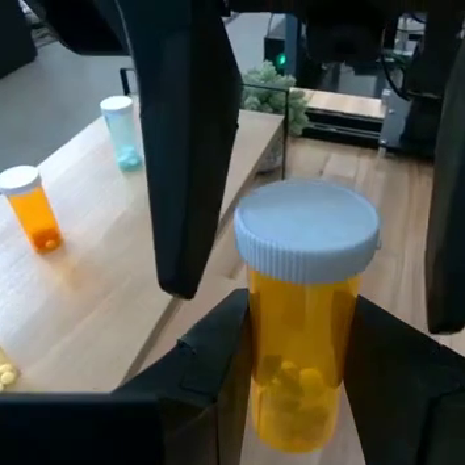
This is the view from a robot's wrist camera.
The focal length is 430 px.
> Suppose someone at the camera is told the pale blue-green bottle at (120, 132) is rightward of the white cap at (306, 234). Were they told the truth?
No
> Suppose the pale blue-green bottle at (120, 132) and the orange bottle at (33, 206) swapped positions. From the camera's view, which side of the pale blue-green bottle at (120, 132) would the orange bottle at (33, 206) sit on, right or left?
Right
> Viewing this image upside down (turned, not mirrored), which side of the white cap at (306, 234) is the orange bottle at (33, 206) on, right or left?
Right
> A helper must lay a rope straight from the camera to one object. Which requires the shortest rope, the pale blue-green bottle at (120, 132) or the white cap at (306, 234)?
The white cap
